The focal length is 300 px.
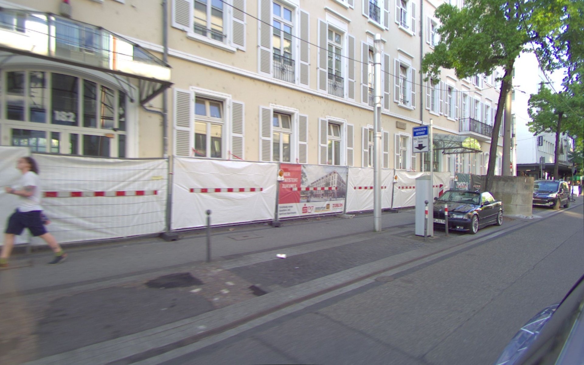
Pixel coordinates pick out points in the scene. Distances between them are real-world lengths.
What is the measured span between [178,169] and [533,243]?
9091mm

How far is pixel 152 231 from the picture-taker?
728cm

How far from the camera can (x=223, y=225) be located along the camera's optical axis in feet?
29.6

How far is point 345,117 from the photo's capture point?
13406mm

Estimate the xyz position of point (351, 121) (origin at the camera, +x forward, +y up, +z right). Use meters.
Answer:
(13.67, 2.52, 2.85)

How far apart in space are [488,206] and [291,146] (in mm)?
6981

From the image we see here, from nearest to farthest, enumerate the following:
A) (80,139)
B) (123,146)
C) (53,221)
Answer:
1. (53,221)
2. (80,139)
3. (123,146)

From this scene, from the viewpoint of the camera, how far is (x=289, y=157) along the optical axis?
1174 cm

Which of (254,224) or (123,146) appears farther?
(254,224)

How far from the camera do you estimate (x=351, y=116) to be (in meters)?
13.7

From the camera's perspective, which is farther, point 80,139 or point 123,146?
point 123,146

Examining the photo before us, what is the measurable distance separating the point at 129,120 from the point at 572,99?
98.8 feet

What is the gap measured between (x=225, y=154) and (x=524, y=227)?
10.4 meters

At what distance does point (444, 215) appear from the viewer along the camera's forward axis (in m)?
10.1

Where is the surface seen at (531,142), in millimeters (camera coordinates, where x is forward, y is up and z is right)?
(38736, 4496, 31274)

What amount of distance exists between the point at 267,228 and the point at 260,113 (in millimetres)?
3833

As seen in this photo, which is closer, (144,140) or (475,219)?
(144,140)

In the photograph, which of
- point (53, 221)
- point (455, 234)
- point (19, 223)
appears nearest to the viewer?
point (19, 223)

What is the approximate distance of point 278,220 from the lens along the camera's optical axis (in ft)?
34.7

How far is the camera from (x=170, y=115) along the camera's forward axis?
27.6 feet

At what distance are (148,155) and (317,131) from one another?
6.55 metres

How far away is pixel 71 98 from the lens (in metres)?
11.8

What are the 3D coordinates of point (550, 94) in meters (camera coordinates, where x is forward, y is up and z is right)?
(26.10, 7.03, 22.65)
